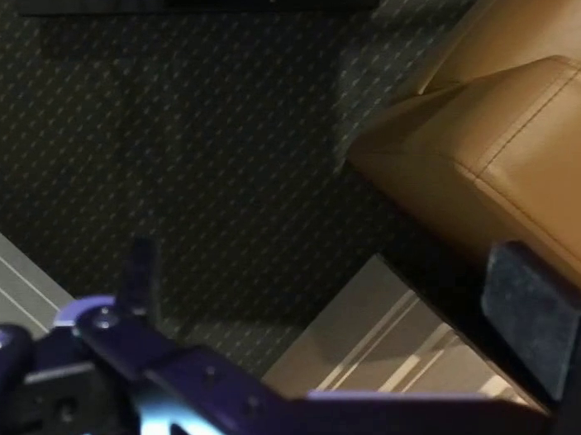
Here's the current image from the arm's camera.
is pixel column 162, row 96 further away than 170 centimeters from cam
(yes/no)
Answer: No.
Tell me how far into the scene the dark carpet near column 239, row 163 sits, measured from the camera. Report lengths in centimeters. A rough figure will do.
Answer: 109 centimeters.
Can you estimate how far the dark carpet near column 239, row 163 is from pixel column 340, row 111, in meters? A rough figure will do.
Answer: 0.20 meters.
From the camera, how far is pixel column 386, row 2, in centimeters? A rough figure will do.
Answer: 107 centimeters.
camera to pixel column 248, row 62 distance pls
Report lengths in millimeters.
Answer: 1074 millimeters.
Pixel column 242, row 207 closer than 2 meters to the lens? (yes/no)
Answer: Yes.
